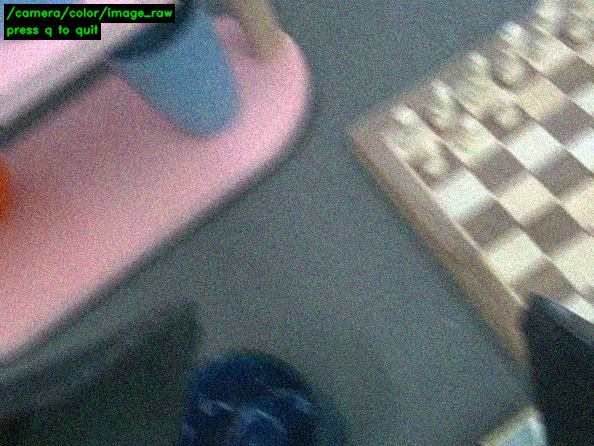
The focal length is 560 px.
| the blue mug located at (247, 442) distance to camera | 14.1 inches |
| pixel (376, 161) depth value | 16.2 inches |
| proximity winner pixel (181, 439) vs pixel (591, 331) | Pixel (591, 331) |
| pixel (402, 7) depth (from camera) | 19.9 inches |
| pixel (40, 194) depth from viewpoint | 19.3 inches |
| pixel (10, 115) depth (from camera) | 12.2 inches |
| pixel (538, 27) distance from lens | 15.3 inches |
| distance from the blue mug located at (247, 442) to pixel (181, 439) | 2.4 inches |
